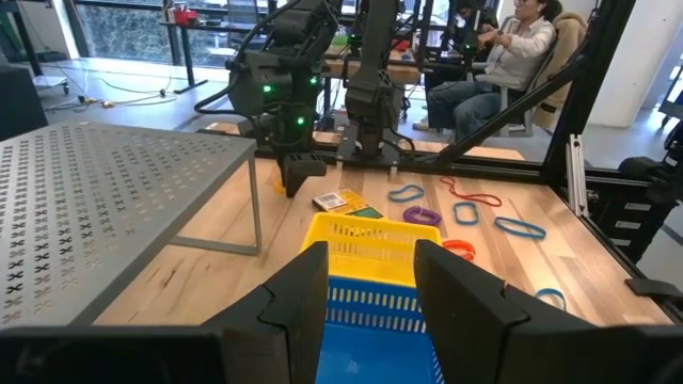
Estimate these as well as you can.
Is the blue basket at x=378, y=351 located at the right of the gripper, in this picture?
Yep
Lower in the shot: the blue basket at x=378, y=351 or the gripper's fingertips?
In the shot, the blue basket at x=378, y=351 appears lower than the gripper's fingertips.
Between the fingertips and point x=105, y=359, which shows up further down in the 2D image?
In the 2D image, point x=105, y=359 appears further down.
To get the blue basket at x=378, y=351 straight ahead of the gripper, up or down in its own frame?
Move down.
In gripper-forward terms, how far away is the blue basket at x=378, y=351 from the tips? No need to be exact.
16 centimeters along the approach axis.
